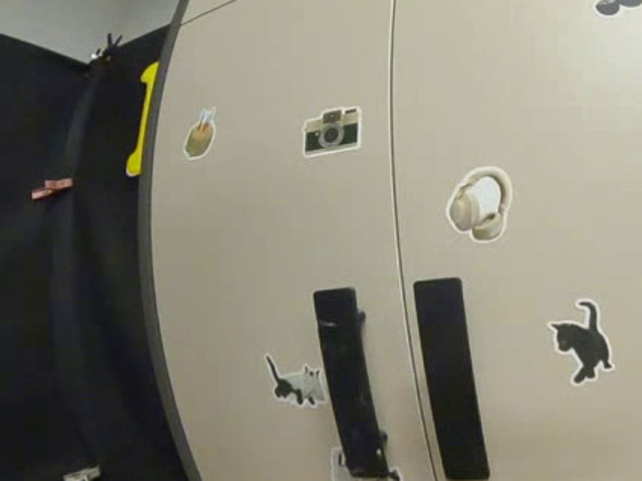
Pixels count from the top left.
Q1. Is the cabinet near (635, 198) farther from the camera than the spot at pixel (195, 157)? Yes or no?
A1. no

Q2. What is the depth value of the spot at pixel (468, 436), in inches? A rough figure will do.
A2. It's about 11 in away.

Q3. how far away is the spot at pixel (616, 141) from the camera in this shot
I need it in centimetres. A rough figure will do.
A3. Somewhere near 26 cm.

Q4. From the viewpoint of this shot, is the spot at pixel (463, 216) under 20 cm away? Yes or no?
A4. no

